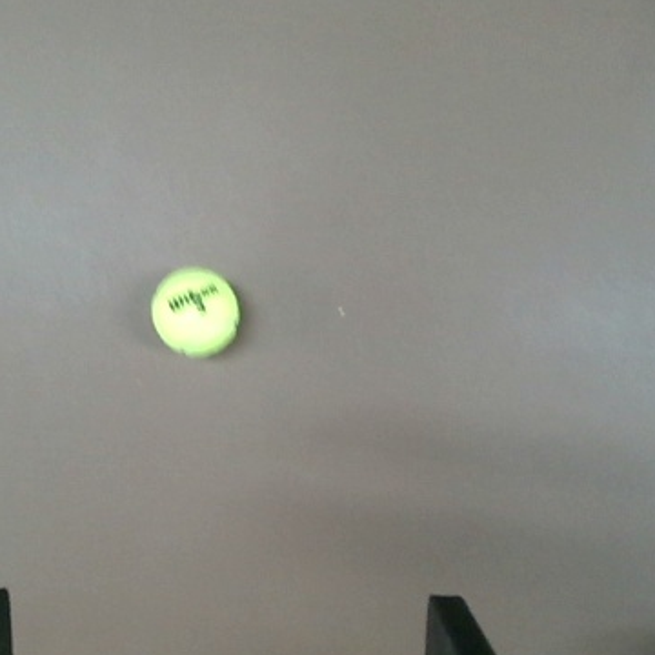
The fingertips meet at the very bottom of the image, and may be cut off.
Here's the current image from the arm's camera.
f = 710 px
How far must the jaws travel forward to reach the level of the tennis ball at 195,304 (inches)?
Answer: 15 inches
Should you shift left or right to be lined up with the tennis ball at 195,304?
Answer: left
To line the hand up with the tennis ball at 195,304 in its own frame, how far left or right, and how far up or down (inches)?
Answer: left 2 inches, then up 3 inches
